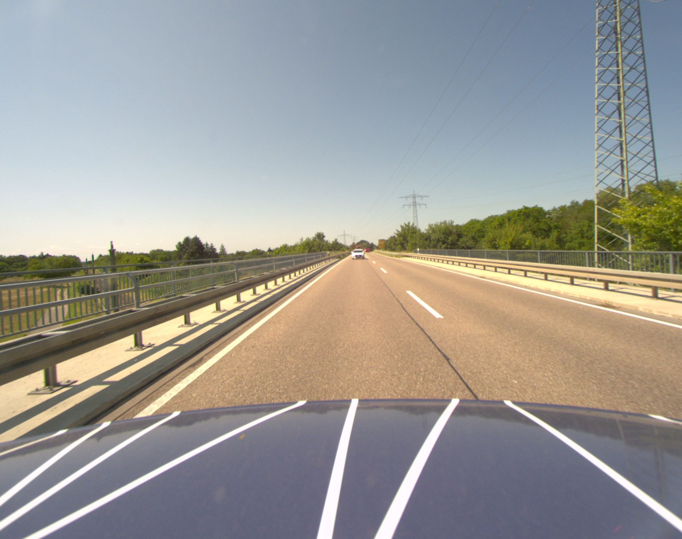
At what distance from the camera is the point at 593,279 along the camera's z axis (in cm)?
789

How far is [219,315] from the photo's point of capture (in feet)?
25.3

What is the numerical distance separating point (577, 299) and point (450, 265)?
12323mm

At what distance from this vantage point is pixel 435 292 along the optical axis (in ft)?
33.2

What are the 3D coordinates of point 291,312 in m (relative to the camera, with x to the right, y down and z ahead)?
(-1.31, 1.15, 8.13)

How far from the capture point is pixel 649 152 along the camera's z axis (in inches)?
869

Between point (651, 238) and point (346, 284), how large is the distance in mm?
12462

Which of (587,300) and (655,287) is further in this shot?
(587,300)

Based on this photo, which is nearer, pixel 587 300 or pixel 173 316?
pixel 173 316

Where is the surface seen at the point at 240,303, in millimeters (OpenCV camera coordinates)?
(-3037, 1026, 9267)

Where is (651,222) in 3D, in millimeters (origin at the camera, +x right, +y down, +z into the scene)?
(11943, -1781, 10745)

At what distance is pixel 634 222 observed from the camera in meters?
11.1

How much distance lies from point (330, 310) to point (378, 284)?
4855mm

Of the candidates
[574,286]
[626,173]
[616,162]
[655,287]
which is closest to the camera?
[655,287]

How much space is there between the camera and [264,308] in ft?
28.2

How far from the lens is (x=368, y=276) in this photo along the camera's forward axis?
1610 cm

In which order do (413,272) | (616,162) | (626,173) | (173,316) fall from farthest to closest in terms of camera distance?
(616,162), (626,173), (413,272), (173,316)

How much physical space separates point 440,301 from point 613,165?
28.7 meters

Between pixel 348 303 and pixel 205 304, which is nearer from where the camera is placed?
pixel 205 304

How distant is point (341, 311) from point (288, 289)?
15.3 ft

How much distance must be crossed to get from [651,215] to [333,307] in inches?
453

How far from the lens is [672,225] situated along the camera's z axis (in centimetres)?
961

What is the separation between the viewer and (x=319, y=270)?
72.2ft
